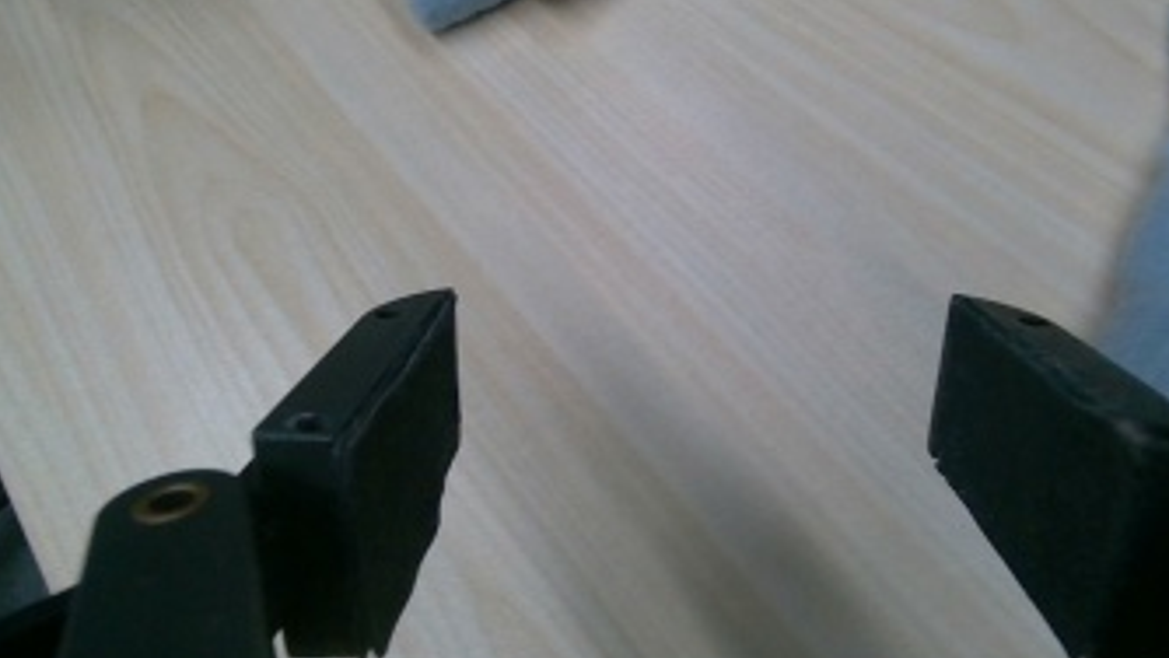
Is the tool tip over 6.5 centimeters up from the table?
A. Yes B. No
B. No
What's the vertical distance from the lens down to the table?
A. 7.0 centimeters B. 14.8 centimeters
B. 14.8 centimeters
